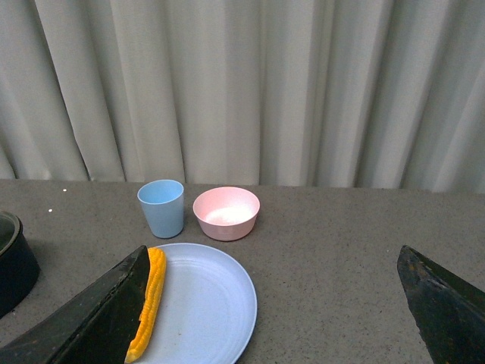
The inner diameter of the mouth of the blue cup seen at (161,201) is 0.07 meters.
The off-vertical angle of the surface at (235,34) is 1 degree.
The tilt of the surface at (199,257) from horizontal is 43 degrees.
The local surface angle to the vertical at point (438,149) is 2 degrees.
